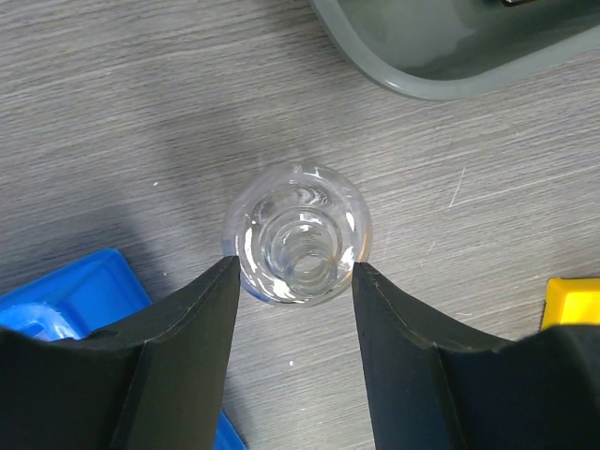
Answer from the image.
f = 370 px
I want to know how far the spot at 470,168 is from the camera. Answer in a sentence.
I'd estimate 24.1 cm.
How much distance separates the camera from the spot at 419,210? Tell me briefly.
24.4 cm, roughly.
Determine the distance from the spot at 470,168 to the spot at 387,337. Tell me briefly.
approx 18.9 cm
